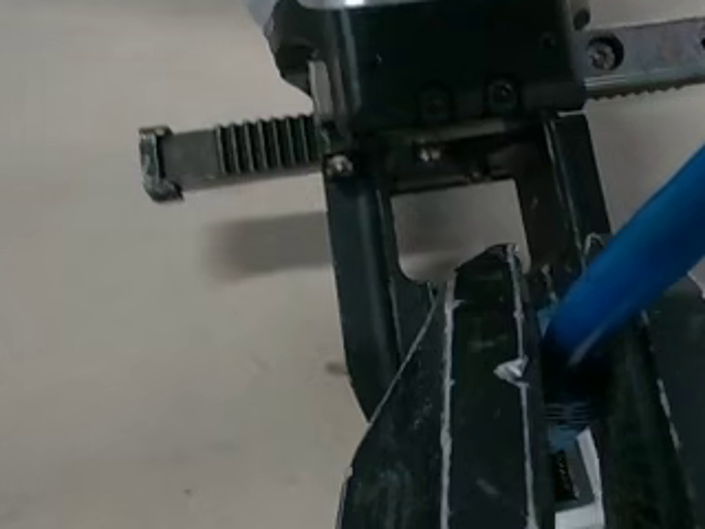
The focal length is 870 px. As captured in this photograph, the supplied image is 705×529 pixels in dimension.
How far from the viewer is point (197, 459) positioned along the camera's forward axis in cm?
15.6

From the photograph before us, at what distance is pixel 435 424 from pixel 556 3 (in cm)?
7.9

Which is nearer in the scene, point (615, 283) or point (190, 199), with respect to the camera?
point (615, 283)

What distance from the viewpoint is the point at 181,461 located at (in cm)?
15.6

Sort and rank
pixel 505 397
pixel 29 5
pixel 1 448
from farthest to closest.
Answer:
pixel 29 5
pixel 1 448
pixel 505 397

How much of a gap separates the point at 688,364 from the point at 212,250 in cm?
12.1

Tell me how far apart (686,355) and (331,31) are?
2.89 inches

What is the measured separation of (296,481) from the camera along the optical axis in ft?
0.502

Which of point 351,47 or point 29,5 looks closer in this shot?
point 351,47

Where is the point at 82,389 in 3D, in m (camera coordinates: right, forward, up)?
(-0.047, 0.163, -0.021)

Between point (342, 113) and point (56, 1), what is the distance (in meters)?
0.116

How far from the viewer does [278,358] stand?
0.539 ft

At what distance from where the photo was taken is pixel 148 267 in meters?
0.174

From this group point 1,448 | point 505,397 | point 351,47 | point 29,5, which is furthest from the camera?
point 29,5

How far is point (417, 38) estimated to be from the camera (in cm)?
12.2

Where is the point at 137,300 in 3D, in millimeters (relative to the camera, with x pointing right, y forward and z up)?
(-39, 171, -6)

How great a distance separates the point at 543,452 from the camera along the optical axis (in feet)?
0.206

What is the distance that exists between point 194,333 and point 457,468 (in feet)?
0.363

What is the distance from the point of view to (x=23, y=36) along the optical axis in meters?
0.205

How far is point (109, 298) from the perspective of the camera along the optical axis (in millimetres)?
172

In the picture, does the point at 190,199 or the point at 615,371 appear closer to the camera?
the point at 615,371

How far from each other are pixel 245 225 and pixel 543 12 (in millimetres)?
79

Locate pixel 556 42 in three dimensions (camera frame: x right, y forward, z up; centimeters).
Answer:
(3.0, 12.5, 3.3)
